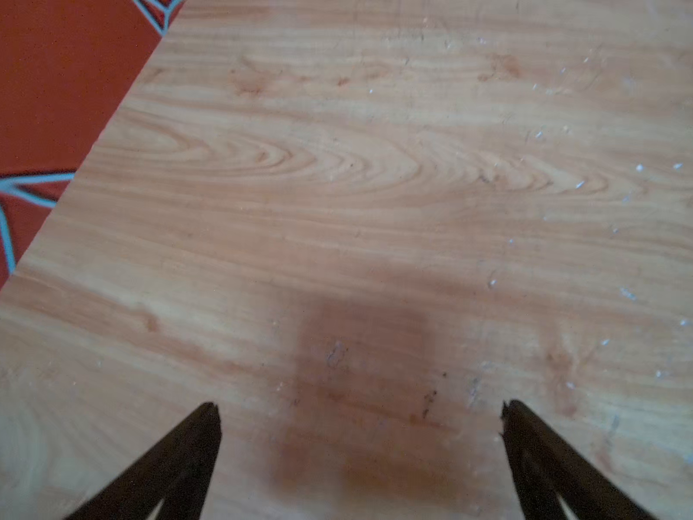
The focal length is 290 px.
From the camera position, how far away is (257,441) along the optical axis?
0.142 metres

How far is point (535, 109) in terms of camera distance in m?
0.175

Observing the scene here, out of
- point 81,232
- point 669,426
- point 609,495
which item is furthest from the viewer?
point 81,232

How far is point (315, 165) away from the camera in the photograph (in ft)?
0.619

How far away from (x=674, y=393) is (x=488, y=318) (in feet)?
0.252

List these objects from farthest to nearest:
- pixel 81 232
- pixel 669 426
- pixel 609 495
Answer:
pixel 81 232, pixel 669 426, pixel 609 495

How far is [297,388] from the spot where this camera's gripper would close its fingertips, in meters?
0.058

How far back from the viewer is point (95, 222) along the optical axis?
0.667 ft

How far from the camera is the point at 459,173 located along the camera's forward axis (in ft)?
0.556

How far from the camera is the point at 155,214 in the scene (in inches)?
7.77

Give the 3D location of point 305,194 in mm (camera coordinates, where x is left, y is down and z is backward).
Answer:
(25, -39, -183)

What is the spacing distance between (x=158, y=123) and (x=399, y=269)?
0.697 ft

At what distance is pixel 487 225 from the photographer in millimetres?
156

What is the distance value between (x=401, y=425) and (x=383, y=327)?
0.041 metres

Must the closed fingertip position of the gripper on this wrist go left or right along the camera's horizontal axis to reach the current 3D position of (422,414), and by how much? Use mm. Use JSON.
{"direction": "right", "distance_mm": 31}

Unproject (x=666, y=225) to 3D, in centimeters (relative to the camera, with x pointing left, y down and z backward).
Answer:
(-16.3, -1.6, -14.0)

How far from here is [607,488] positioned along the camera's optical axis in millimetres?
62

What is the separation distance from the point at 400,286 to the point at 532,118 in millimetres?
130

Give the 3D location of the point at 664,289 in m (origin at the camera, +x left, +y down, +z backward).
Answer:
(-0.150, 0.013, -0.131)

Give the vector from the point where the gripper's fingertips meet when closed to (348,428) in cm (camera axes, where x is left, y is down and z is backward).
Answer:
(0.2, 2.5, -4.1)

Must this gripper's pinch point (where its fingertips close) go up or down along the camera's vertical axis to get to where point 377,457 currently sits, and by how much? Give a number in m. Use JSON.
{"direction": "down", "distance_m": 0.034}

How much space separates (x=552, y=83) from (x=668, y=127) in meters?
0.067

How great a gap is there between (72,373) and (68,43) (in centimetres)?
25.0

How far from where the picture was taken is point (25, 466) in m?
0.157

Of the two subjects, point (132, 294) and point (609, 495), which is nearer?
point (609, 495)

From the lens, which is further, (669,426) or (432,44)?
(432,44)

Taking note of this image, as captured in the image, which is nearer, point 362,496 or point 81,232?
point 362,496
